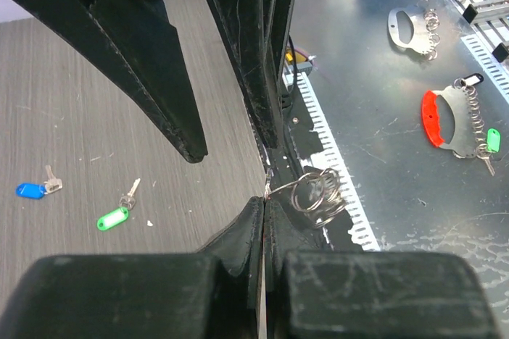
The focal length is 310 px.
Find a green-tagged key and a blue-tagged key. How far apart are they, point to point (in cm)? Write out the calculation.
Green-tagged key: at (117, 216), depth ~ 47.2 cm
Blue-tagged key: at (31, 190), depth ~ 48.7 cm
Difference in the image plane ~ 14.8 cm
Depth difference = 48.7 - 47.2 = 1.5 cm
Total distance = sqrt(difference in the image plane**2 + depth difference**2) = sqrt(14.8**2 + 1.5**2) = 14.9 cm
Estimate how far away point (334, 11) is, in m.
0.669
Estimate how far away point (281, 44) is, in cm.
13.5
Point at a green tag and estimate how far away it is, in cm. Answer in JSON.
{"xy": [492, 132], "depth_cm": 53.6}
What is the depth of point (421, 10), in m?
0.665
